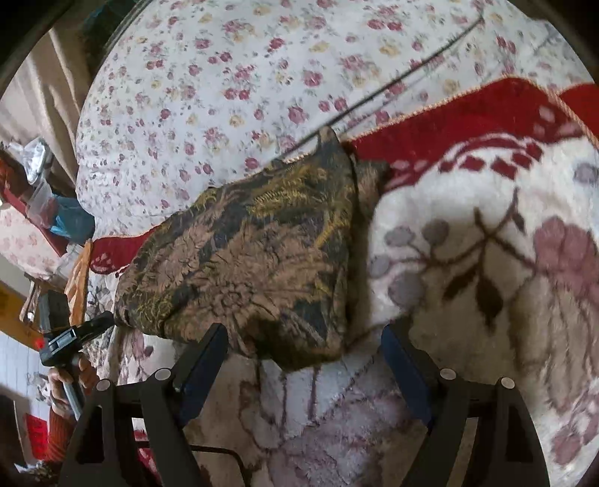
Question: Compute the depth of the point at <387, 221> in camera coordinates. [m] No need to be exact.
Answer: Approx. 0.19 m

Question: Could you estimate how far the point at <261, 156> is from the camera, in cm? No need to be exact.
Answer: Approx. 35 cm

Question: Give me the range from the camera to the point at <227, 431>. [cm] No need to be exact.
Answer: Approx. 15 cm

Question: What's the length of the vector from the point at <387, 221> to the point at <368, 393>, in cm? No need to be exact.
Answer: Approx. 14 cm

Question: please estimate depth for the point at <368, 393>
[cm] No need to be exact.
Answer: Approx. 12 cm

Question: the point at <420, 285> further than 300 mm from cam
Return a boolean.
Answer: False

